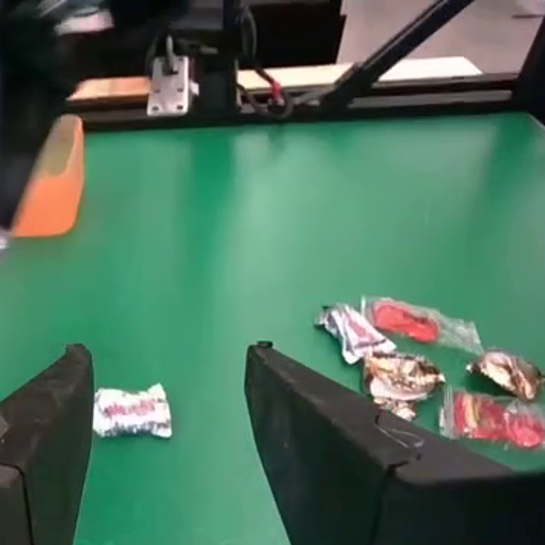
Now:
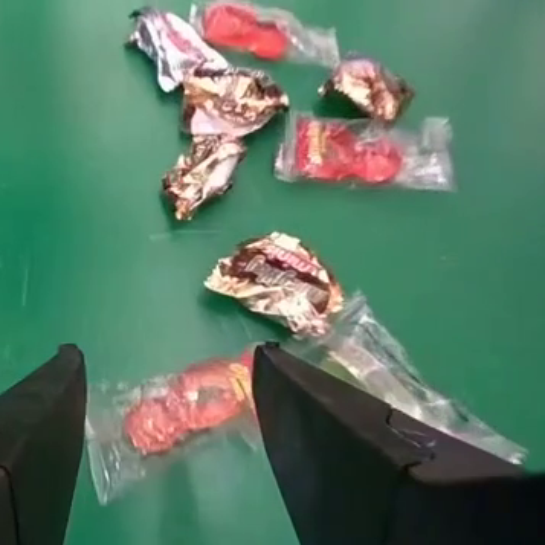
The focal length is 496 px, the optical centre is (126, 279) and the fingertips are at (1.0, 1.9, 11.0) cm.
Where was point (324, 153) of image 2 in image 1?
[478, 420]
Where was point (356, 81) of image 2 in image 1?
[498, 368]
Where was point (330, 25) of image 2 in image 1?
[468, 318]
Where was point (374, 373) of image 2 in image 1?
out of view
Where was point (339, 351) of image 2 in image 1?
out of view
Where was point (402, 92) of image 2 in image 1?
[537, 377]
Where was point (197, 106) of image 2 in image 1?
[375, 375]
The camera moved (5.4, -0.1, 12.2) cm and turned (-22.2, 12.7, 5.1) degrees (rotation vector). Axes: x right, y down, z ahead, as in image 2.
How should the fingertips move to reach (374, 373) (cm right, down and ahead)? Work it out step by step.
Match in image 1: out of view, so can't triangulate
Depth ≈ 17.1 cm
Right of the camera = (x - centre x) · depth / focal length = (374 - 126) · 17.1 / 496 = 8.6 cm
Down from the camera = (y - centre y) · depth / focal length = (373 - 279) · 17.1 / 496 = 3.2 cm
Offset = (right, down, depth) - fingertips = (8.6, 3.2, 17.1) - (1.0, 1.9, 11.0) = (7.6, 1.3, 6.1) cm
Between the fingers? no
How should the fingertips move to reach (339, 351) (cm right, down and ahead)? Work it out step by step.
Match in image 1: out of view, so can't triangulate
Depth ≈ 17.6 cm
Right of the camera = (x - centre x) · depth / focal length = (339 - 126) · 17.6 / 496 = 7.6 cm
Down from the camera = (y - centre y) · depth / focal length = (351 - 279) · 17.6 / 496 = 2.6 cm
Offset = (right, down, depth) - fingertips = (7.6, 2.6, 17.6) - (1.0, 1.9, 11.0) = (6.6, 0.7, 6.6) cm
Between the fingers? no
